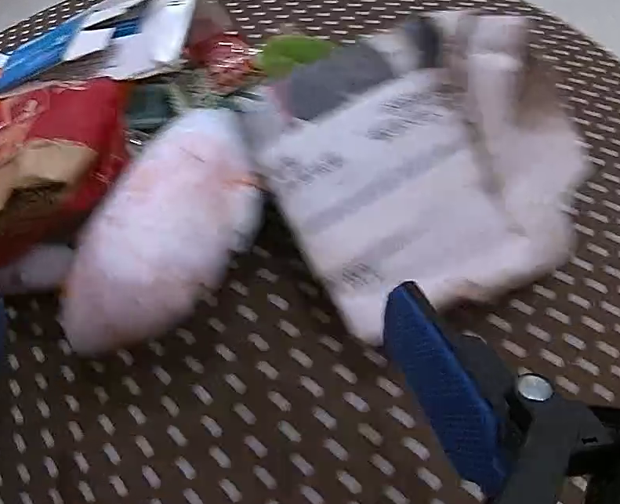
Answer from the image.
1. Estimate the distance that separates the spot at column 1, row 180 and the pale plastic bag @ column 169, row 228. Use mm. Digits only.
52
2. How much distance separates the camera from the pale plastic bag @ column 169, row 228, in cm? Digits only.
13.0
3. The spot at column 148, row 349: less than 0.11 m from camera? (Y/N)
N
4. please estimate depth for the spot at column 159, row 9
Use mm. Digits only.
187
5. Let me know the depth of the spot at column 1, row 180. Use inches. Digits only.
4.7
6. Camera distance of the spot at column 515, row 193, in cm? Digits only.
15.9
